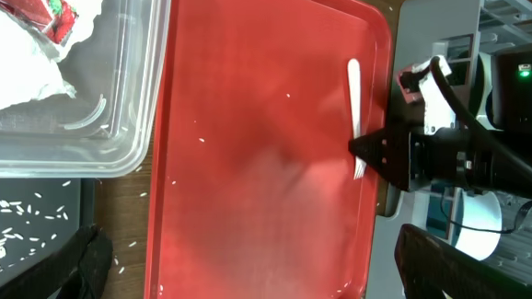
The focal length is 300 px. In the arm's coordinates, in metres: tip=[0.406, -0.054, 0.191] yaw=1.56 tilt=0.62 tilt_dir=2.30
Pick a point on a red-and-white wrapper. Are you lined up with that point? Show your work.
Red-and-white wrapper: at (37, 0)
Going straight down, the gripper lands at: (149, 159)
Offset right in the image ≈ -0.079 m
Offset up in the image ≈ 0.120 m
Image right, in the arm's axes = (cos(yaw), sin(yaw)) = (cos(1.56), sin(1.56)) = (0.011, 1.000)
Image up, in the arm's axes = (-sin(yaw), cos(yaw)) = (-1.000, 0.011)
Move = offset right * image right + offset up * image up = -0.079 * (0.011, 1.000) + 0.120 * (-1.000, 0.011) = (-0.121, -0.078) m
Goal = tip + move = (0.406, -0.054) + (-0.121, -0.078) = (0.285, -0.132) m
Distance to move = sqrt((-0.121)^2 + (-0.078)^2) = 0.144 m
Lined up (within 0.02 m)? 0.144 >= 0.02, so no
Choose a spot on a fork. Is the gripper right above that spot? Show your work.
Fork: at (354, 97)
Going straight down, the gripper lands at: (149, 159)
Offset right in the image ≈ 0.252 m
Offset up in the image ≈ 0.067 m
Image right, in the arm's axes = (cos(yaw), sin(yaw)) = (cos(1.56), sin(1.56)) = (0.011, 1.000)
Image up, in the arm's axes = (-sin(yaw), cos(yaw)) = (-1.000, 0.011)
Move = offset right * image right + offset up * image up = 0.252 * (0.011, 1.000) + 0.067 * (-1.000, 0.011) = (-0.064, 0.253) m
Goal = tip + move = (0.406, -0.054) + (-0.064, 0.253) = (0.342, 0.199) m
Distance to move = sqrt((-0.064)^2 + 0.253^2) = 0.261 m
Lined up (within 0.02 m)? 0.261 >= 0.02, so no
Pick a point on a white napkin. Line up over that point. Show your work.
White napkin: at (5, 70)
Going straight down, the gripper lands at: (149, 159)
Offset right in the image ≈ -0.095 m
Offset up in the image ≈ 0.068 m
Image right, in the arm's axes = (cos(yaw), sin(yaw)) = (cos(1.56), sin(1.56)) = (0.011, 1.000)
Image up, in the arm's axes = (-sin(yaw), cos(yaw)) = (-1.000, 0.011)
Move = offset right * image right + offset up * image up = -0.095 * (0.011, 1.000) + 0.068 * (-1.000, 0.011) = (-0.069, -0.094) m
Goal = tip + move = (0.406, -0.054) + (-0.069, -0.094) = (0.337, -0.148) m
Distance to move = sqrt((-0.069)^2 + (-0.094)^2) = 0.117 m
Lined up to begin with (within 0.02 m)? 0.117 >= 0.02, so no
